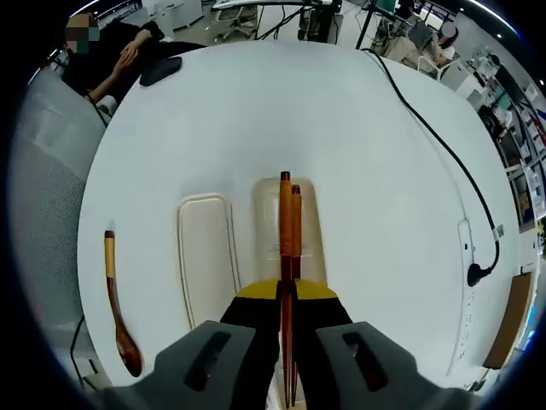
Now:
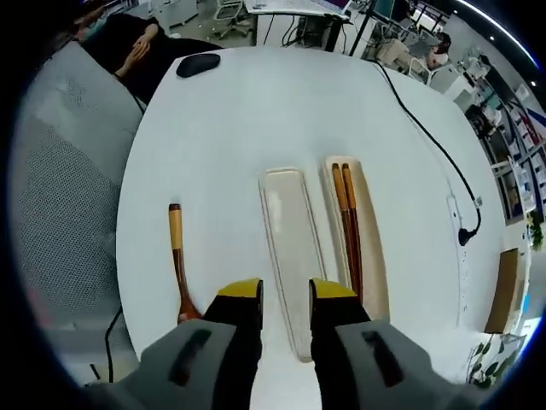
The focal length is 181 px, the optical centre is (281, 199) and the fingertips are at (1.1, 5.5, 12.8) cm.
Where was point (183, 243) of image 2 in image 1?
[115, 272]
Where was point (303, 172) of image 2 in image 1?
[230, 201]
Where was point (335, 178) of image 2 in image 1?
[282, 204]
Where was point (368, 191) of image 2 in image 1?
[319, 225]
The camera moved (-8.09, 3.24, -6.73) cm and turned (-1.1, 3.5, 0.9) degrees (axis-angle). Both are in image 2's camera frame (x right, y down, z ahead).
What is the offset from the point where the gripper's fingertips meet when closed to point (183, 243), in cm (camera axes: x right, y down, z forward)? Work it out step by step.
In image 1: (115, 272)
Lens distortion: too large to triangulate
Depth by eye ~ 18.2 cm
Right of the camera ~ -11.3 cm
Down from the camera ~ 5.0 cm
Offset = (right, down, depth) - fingertips = (-11.3, 5.0, 18.2) - (1.1, 5.5, 12.8) = (-12.4, -0.5, 5.4) cm
Would closing now pinch that exact spot? no
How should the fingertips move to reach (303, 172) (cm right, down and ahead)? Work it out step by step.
In image 1: (230, 201)
Lens distortion: small
Corrected for the turn = (230, 201) rotated by (1.1, -3.5, -0.9) degrees = (218, 198)
Shift in x = 218 - 303 = -85 px
Pixels from centre = 218 - 281 = -63 px
Depth = (focal length * move right - pixels from centre * move ahead) / shift = (181 * (-8.09) - (-63) * (-6.73)) / (-85) = (-1464.29 - 423.99) / (-85) = -1888.28 / (-85) = 22.2 cm
Right of the camera = (x - centre x) * depth / focal length = (303 - 281) * 22.2 / 181 = 2.7 cm
Down from the camera = (y - centre y) * depth / focal length = (172 - 199) * 22.2 / 181 = -3.3 cm
Offset = (right, down, depth) - fingertips = (2.7, -3.3, 22.2) - (1.1, 5.5, 12.8) = (1.6, -8.8, 9.4) cm
Would closing now pinch that exact spot? no
